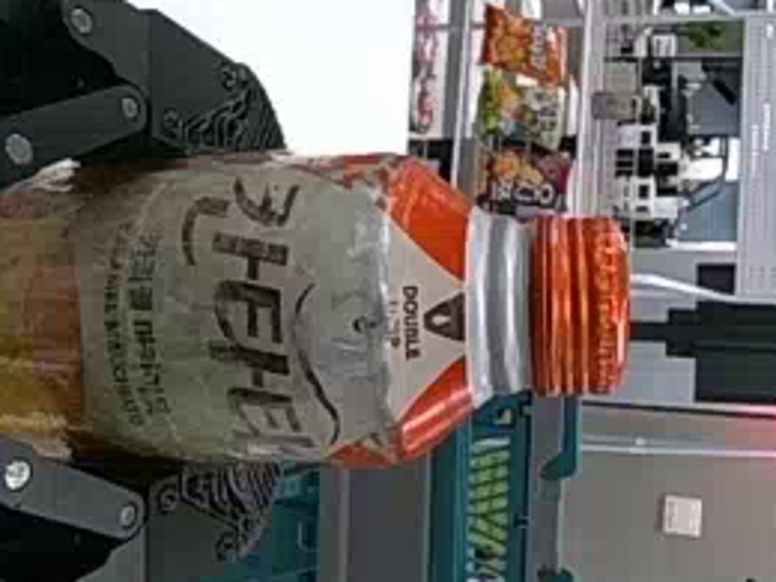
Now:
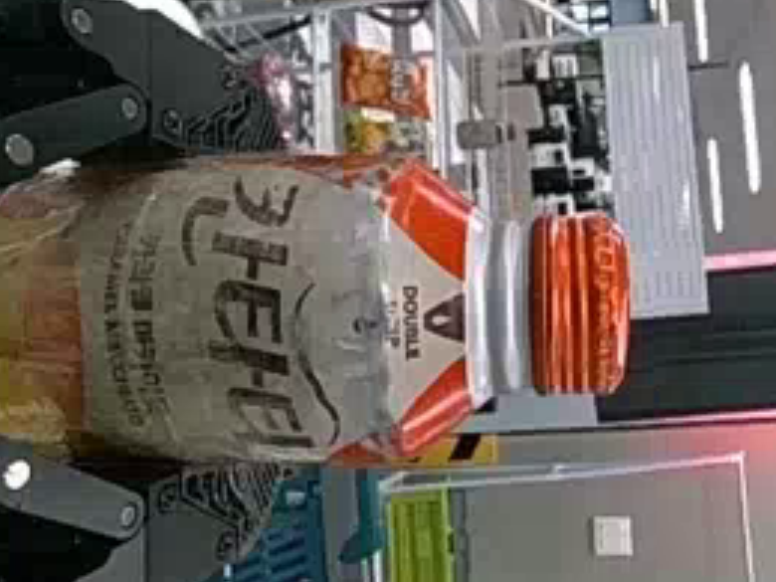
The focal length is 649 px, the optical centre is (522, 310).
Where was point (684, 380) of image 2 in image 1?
out of view
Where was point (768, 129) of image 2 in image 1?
out of view
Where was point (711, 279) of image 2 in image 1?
out of view
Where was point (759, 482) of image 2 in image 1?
out of view
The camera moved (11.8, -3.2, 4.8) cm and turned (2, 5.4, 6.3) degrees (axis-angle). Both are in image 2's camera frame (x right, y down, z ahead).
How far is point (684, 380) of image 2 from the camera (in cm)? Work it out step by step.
Same point in image 1: out of view, so can't triangulate
Estimated depth ≈ 148.5 cm
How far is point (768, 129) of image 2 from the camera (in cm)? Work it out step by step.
Same point in image 1: out of view, so can't triangulate
Estimated depth ≈ 545.3 cm
